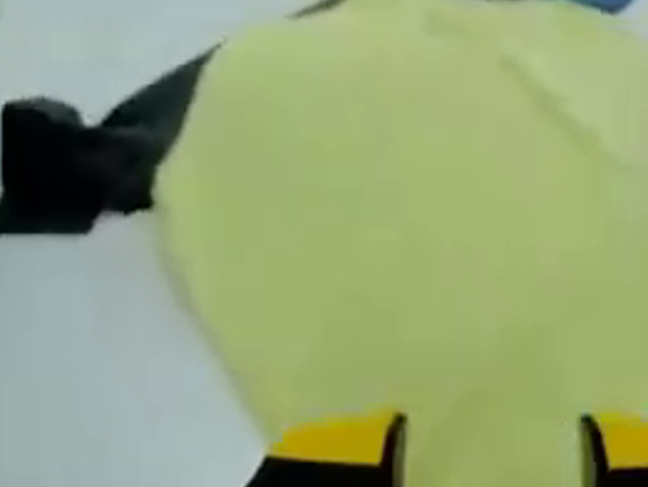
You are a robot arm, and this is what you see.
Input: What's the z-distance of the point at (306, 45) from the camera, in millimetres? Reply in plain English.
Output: The camera sees the point at (306, 45) at a depth of 380 mm.
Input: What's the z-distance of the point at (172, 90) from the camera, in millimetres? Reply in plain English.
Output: The camera sees the point at (172, 90) at a depth of 360 mm.
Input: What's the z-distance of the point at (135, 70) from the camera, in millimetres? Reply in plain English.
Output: The camera sees the point at (135, 70) at a depth of 439 mm.
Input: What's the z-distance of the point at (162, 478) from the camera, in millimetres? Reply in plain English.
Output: The camera sees the point at (162, 478) at a depth of 200 mm.
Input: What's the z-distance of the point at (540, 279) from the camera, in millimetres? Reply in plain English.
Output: The camera sees the point at (540, 279) at a depth of 222 mm.
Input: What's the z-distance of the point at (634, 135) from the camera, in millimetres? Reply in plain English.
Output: The camera sees the point at (634, 135) at a depth of 269 mm.
